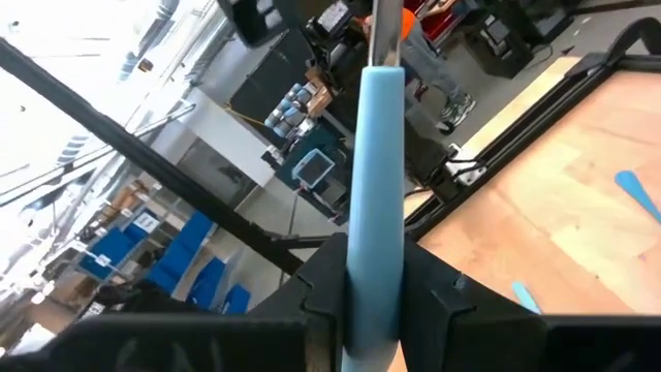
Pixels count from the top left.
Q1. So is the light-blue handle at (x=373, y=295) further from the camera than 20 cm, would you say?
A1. no

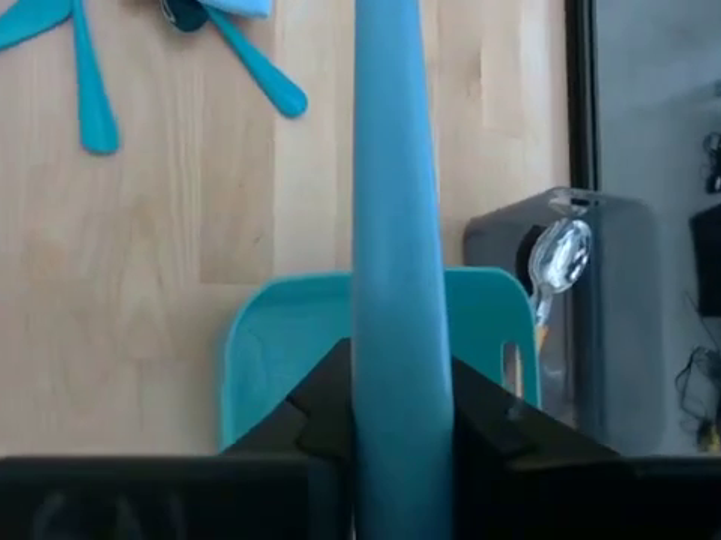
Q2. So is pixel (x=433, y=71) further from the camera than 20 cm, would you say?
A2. yes

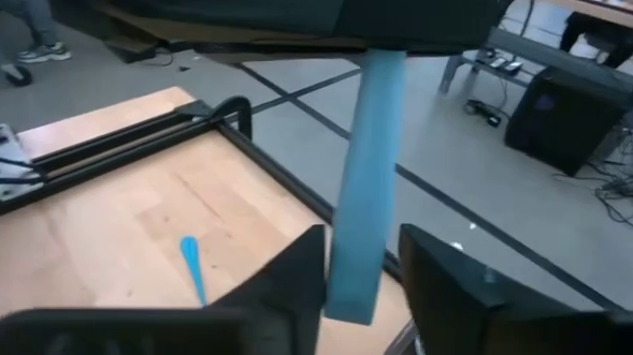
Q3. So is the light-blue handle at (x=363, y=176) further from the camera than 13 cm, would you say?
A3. no

